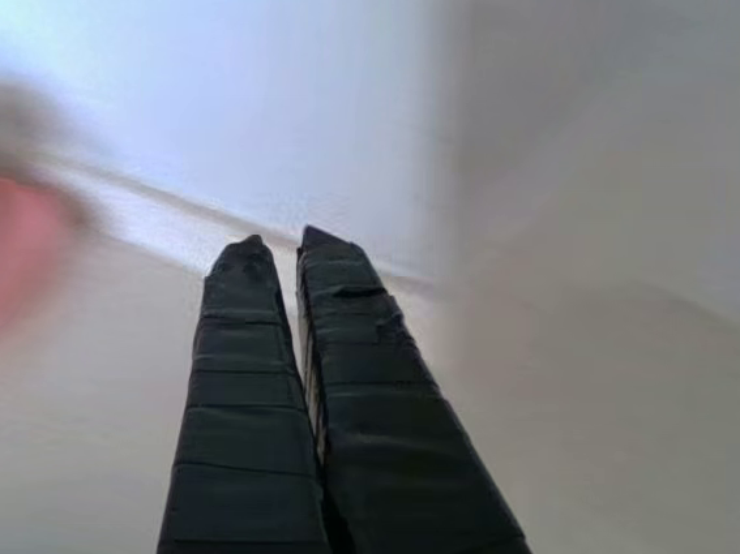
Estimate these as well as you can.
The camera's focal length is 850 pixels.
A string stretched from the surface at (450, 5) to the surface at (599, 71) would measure 7 inches.
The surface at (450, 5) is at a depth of 13 inches.
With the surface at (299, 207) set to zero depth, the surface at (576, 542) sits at -3 inches.
